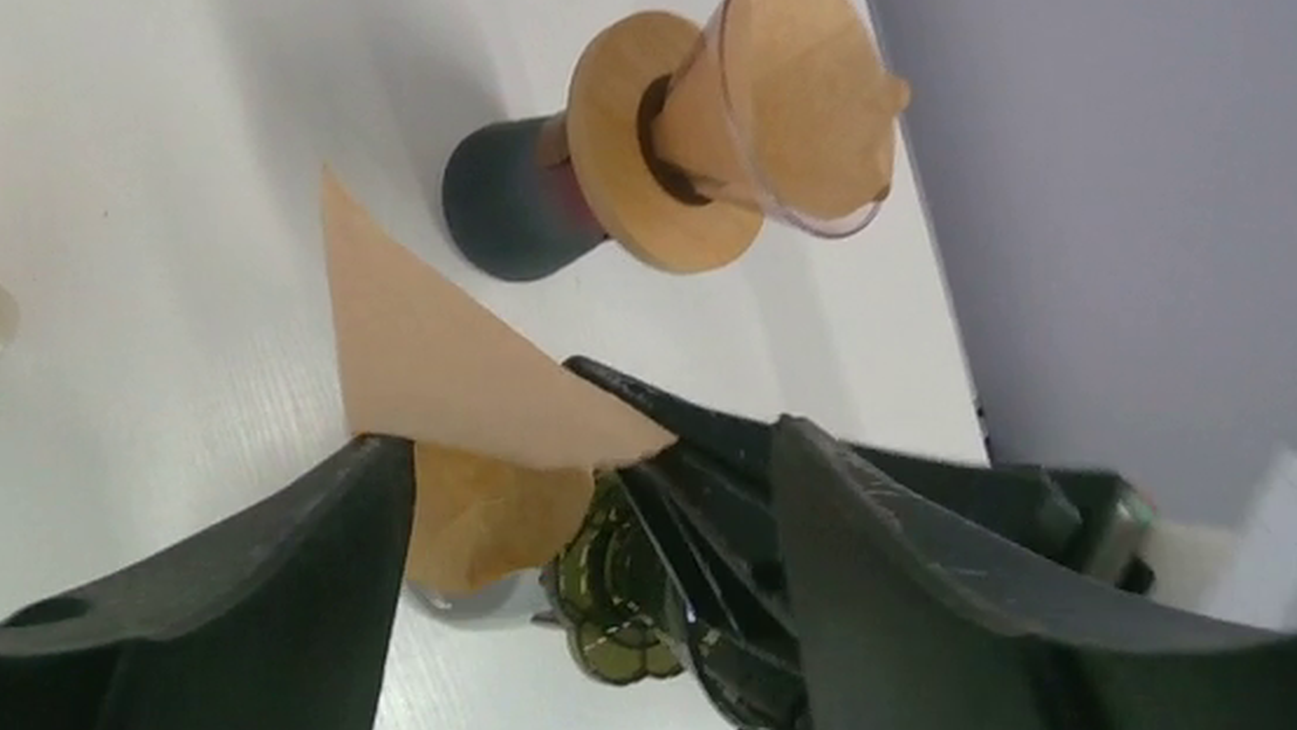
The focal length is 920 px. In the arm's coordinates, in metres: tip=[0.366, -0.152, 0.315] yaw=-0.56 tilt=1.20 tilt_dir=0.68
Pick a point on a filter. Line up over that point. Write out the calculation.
Filter: at (460, 370)
Going straight down, the gripper lands at: (465, 447)
Gap right in the image: about -0.003 m
Gap up in the image: about 0.015 m
Image right, in the arm's axes = (cos(yaw), sin(yaw)) = (cos(-0.56), sin(-0.56)) = (0.847, -0.531)
Image up, in the arm's axes = (-sin(yaw), cos(yaw)) = (0.531, 0.847)
Move = gap right * image right + gap up * image up = -0.003 * (0.847, -0.531) + 0.015 * (0.531, 0.847) = (0.005, 0.014) m
Target = tip + move = (0.366, -0.152) + (0.005, 0.014) = (0.371, -0.138) m
Length of the move = sqrt(0.005^2 + 0.014^2) = 0.015 m
Lined up before the move (within 0.02 m)? 0.015 < 0.02, so yes
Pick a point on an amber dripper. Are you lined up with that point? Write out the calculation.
Amber dripper: at (794, 108)
Going straight down, the gripper lands at: (465, 447)
Gap right in the image: about 0.214 m
Gap up in the image: about 0.160 m
Image right, in the arm's axes = (cos(yaw), sin(yaw)) = (cos(-0.56), sin(-0.56)) = (0.847, -0.531)
Image up, in the arm's axes = (-sin(yaw), cos(yaw)) = (0.531, 0.847)
Move = gap right * image right + gap up * image up = 0.214 * (0.847, -0.531) + 0.160 * (0.531, 0.847) = (0.266, 0.022) m
Target = tip + move = (0.366, -0.152) + (0.266, 0.022) = (0.632, -0.130) m
Length of the move = sqrt(0.266^2 + 0.022^2) = 0.267 m
Lined up (within 0.02 m)? 0.267 >= 0.02, so no
